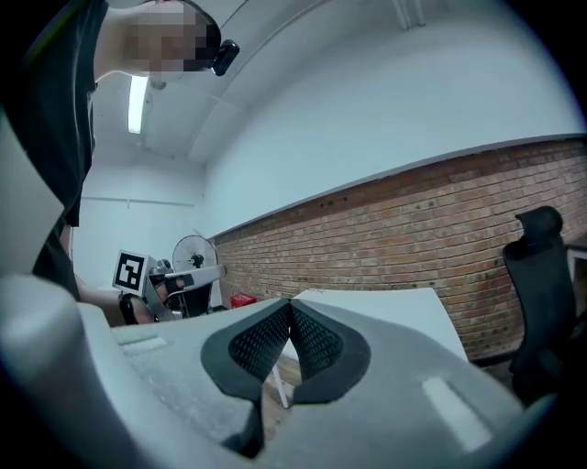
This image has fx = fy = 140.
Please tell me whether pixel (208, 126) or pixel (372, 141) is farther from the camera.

pixel (208, 126)

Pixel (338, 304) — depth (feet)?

2.2

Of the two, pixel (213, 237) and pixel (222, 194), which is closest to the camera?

pixel (222, 194)

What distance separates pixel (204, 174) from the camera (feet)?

8.8

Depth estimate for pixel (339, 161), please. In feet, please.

2.8

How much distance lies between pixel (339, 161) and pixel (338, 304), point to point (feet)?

2.9

